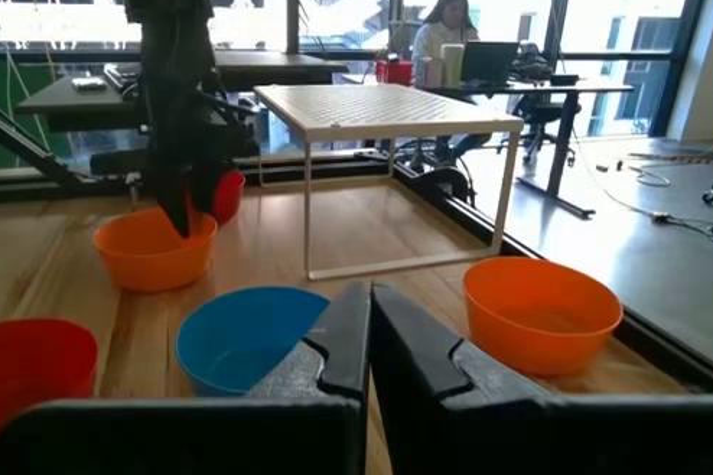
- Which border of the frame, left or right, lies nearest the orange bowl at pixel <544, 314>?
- right
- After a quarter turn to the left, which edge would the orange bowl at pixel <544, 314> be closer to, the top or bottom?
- top
